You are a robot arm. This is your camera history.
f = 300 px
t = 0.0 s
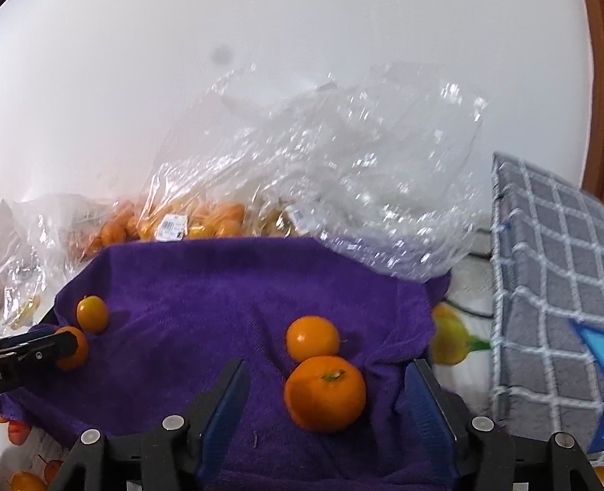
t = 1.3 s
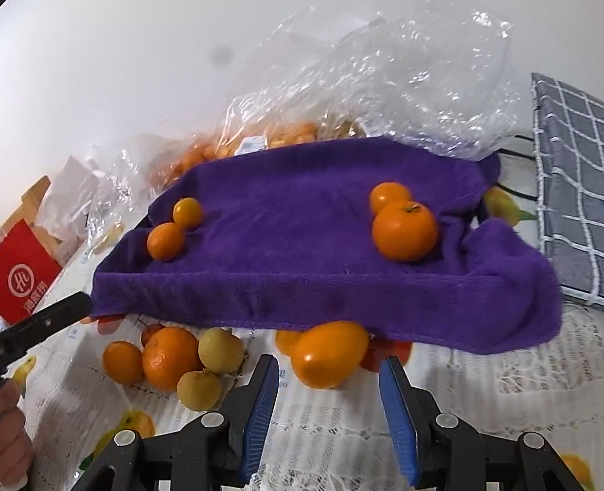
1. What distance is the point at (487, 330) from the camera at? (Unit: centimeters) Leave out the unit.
12.5
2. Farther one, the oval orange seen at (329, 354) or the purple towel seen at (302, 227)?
purple towel
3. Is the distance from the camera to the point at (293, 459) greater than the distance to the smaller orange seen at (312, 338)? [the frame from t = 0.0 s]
no
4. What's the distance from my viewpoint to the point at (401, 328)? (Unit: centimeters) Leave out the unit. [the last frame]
14.9
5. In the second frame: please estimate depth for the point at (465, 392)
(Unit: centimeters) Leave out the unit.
11.8
